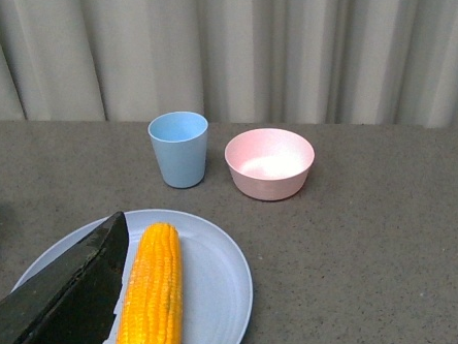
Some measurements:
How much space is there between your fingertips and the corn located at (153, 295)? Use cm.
Approx. 29.5 centimeters
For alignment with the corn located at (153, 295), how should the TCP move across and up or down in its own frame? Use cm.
Left 9.6 centimeters / down 23.1 centimeters
